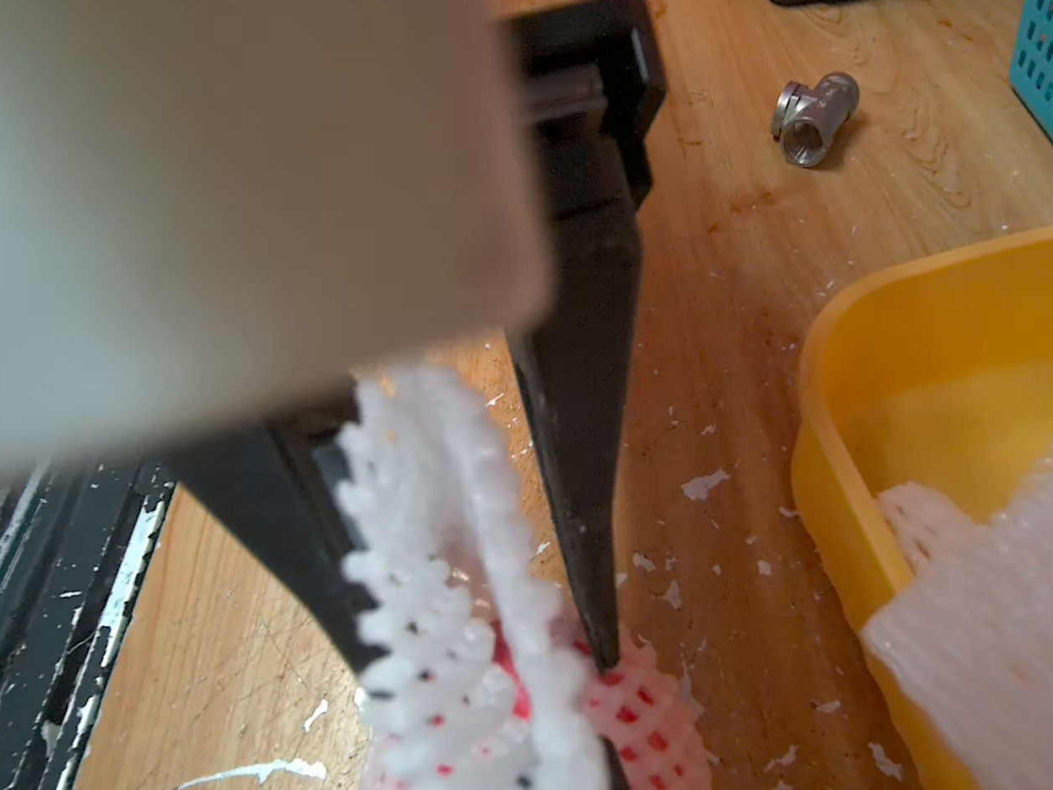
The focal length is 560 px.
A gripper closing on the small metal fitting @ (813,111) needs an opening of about 4 cm.
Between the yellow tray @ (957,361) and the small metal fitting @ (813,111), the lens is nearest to the yellow tray.
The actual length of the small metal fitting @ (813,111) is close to 5 cm.
